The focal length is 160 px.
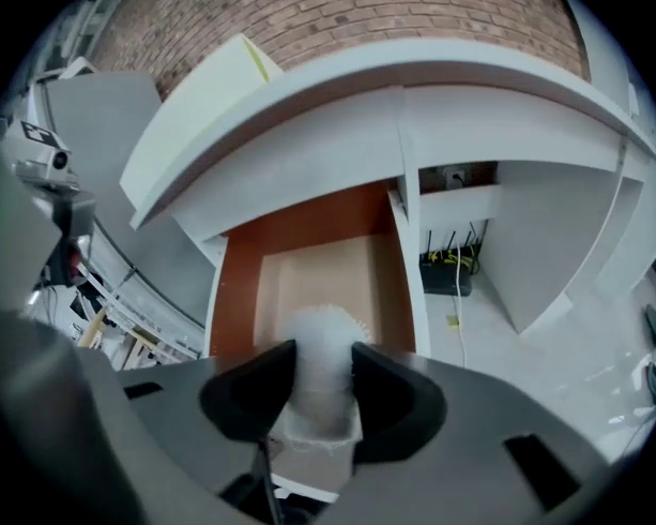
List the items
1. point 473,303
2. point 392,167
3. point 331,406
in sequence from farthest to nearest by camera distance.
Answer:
point 473,303, point 392,167, point 331,406

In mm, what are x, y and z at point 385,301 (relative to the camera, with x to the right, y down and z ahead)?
(88, 59, 234)

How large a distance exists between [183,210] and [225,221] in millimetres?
72

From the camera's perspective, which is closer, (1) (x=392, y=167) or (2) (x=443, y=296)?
(1) (x=392, y=167)

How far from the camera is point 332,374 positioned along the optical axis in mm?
91

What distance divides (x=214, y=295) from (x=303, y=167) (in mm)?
244

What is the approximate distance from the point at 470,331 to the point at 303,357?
0.776m

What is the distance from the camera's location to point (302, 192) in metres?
0.155

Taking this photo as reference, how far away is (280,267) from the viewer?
12.86 inches

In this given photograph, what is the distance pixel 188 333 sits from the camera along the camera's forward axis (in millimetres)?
520

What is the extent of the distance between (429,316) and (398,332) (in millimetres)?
561

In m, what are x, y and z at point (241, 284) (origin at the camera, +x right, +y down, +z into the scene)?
(-0.168, 0.043, 0.290)

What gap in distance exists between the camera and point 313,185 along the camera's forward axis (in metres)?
0.150

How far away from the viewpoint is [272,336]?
28.4 cm

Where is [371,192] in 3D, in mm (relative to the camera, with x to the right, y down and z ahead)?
(57, -91, 195)

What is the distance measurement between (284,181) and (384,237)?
188mm

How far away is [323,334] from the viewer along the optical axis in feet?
0.323

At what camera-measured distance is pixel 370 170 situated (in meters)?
0.134

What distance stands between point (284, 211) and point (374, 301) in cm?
19.4

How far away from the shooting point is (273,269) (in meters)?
0.333

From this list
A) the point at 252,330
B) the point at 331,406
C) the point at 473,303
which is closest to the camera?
the point at 331,406

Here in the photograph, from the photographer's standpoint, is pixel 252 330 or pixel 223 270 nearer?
pixel 223 270

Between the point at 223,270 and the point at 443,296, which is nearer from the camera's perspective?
the point at 223,270
